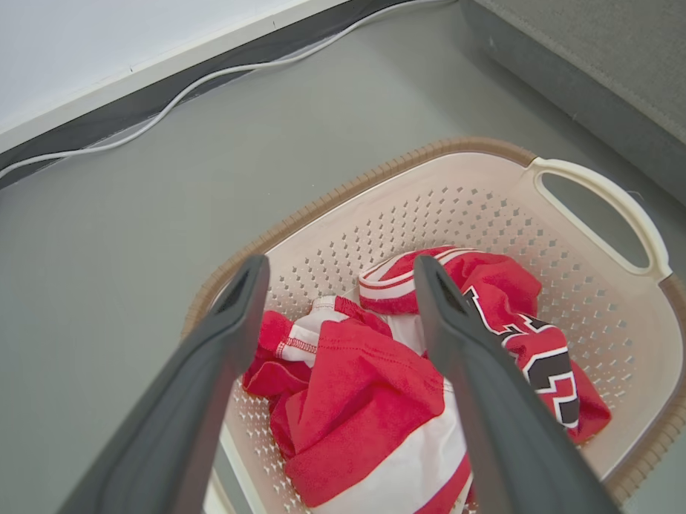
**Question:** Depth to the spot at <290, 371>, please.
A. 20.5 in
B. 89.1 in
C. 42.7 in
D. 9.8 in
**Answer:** D

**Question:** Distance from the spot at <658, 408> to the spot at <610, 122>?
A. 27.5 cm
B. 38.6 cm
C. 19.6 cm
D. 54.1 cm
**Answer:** A

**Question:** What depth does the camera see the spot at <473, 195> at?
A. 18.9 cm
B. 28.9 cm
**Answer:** B

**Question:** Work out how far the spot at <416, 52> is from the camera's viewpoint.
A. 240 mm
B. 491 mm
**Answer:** B

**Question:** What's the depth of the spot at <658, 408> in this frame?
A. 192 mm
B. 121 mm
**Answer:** A

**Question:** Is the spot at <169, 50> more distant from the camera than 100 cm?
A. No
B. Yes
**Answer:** A

